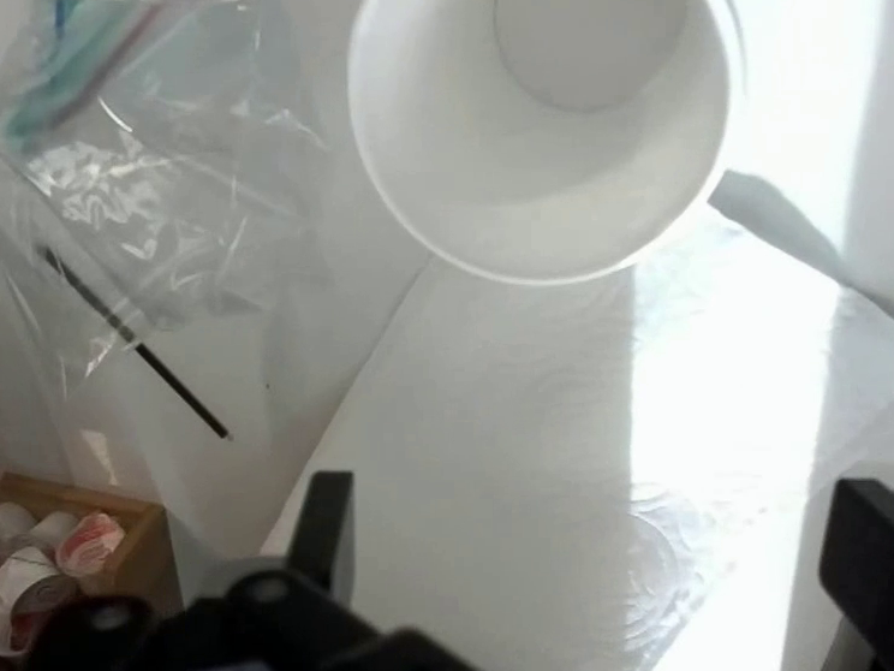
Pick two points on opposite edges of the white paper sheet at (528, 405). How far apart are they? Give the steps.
Actual size: about 17.9 cm
Edges: (392, 324), (745, 535)
Size in pixels = sqrt((745 - 392)^2 + (535 - 324)^2) = 411 px
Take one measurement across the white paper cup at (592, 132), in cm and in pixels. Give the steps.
Actual size: about 8.5 cm
Edges: (353, 132), (728, 132)
Size in pixels = 728 - 353 = 375 px
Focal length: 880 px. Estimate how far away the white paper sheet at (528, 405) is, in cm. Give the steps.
Distance from the camera = focal length * actual size / size in pixels = 880 * 17.9 / 411 = 38.3 cm
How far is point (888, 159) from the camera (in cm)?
28.7
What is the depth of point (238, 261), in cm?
37.5
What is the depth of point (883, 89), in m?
0.277
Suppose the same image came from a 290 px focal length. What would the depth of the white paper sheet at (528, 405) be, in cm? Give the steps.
Distance from the camera = focal length * actual size / size in pixels = 290 * 17.9 / 411 = 12.6 cm
